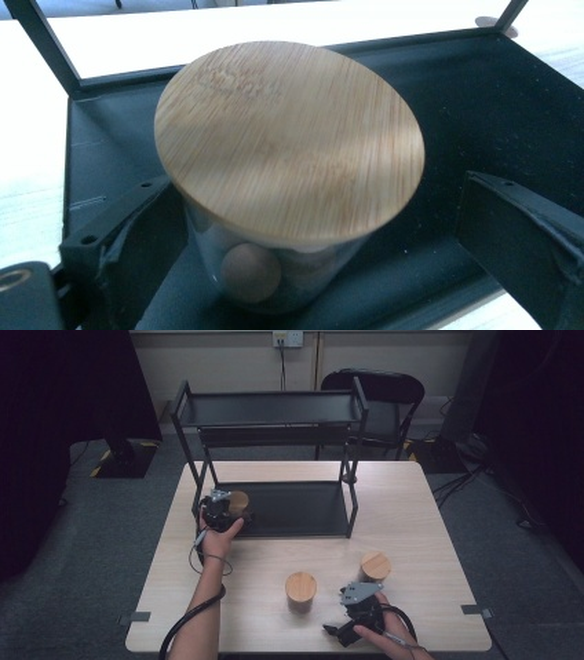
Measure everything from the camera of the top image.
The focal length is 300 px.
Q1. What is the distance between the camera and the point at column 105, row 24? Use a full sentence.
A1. The z-distance from the camera to the point at column 105, row 24 is 0.262 metres.

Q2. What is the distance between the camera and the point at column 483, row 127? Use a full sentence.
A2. The z-distance from the camera to the point at column 483, row 127 is 0.202 metres.

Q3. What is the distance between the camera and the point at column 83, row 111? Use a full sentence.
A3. The z-distance from the camera to the point at column 83, row 111 is 0.189 metres.

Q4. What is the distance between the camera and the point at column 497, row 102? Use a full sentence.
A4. The z-distance from the camera to the point at column 497, row 102 is 0.220 metres.

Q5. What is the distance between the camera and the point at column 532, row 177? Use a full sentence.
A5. The z-distance from the camera to the point at column 532, row 177 is 0.180 metres.

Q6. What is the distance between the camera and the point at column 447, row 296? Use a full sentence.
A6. The z-distance from the camera to the point at column 447, row 296 is 0.135 metres.

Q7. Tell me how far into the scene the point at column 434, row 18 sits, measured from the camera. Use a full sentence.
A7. The distance between the lens and the point at column 434, row 18 is 0.320 metres.

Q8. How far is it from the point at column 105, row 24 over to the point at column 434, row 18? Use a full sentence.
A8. The direct distance between the point at column 105, row 24 and the point at column 434, row 18 works out to 0.325 metres.

